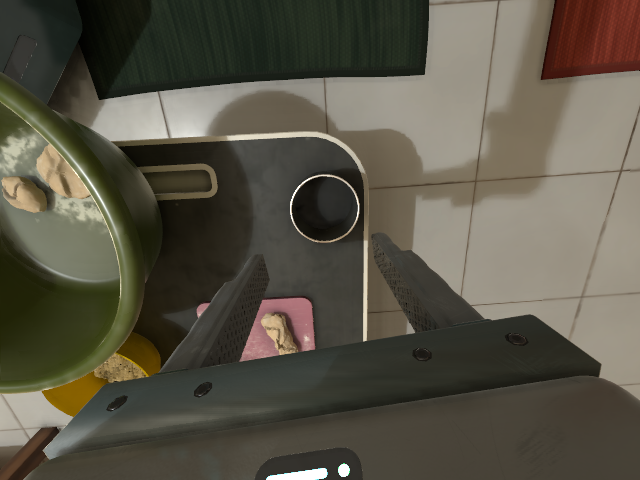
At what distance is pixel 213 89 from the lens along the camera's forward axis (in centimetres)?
46.6

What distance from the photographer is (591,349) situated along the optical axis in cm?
68.5

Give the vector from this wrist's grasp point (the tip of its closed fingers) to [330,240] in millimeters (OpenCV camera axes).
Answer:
(11, -14, 38)

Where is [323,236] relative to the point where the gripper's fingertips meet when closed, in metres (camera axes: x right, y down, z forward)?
(0.004, -0.018, 0.053)

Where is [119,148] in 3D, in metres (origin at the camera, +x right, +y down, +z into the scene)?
(-0.197, -0.090, 0.254)

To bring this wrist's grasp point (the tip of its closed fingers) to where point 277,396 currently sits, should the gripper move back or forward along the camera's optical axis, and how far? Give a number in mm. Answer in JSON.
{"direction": "back", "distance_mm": 145}

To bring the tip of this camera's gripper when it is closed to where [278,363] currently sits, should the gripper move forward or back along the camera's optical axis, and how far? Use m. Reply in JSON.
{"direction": "back", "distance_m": 0.135}

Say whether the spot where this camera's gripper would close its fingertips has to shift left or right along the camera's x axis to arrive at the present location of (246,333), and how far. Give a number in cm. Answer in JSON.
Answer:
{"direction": "left", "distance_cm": 4.0}

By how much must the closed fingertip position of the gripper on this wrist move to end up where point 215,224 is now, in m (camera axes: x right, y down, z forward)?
(-0.113, -0.031, 0.074)

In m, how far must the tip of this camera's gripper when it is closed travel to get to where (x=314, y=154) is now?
0.113

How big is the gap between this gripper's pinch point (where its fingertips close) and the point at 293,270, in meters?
0.101

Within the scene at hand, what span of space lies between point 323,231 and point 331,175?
0.229 ft

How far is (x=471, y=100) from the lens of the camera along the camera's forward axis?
0.483 meters

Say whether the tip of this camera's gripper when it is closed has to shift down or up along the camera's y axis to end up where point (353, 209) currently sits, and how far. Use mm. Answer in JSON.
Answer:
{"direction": "up", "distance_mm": 45}

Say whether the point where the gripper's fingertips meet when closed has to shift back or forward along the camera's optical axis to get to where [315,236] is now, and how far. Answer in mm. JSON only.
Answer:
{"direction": "forward", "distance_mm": 49}

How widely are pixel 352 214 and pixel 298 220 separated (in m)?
0.055

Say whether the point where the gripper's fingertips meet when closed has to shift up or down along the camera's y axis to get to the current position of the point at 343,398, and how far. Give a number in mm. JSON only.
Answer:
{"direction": "down", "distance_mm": 22}

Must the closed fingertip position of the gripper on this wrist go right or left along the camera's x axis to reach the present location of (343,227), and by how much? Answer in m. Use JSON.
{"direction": "right", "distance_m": 0.025}

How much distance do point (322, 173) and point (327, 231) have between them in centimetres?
6.3

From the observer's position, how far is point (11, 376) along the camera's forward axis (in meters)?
0.214
